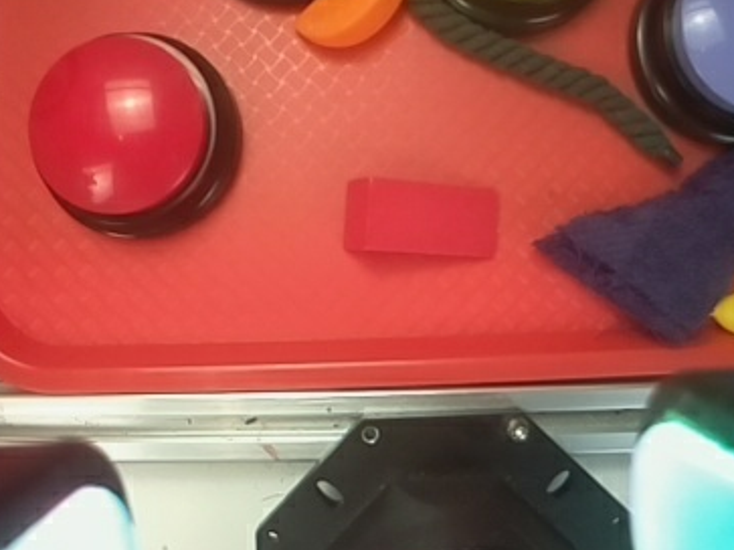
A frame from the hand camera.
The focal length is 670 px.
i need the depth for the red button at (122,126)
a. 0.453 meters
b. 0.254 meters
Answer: b
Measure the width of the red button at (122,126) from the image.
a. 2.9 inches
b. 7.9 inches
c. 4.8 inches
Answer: a
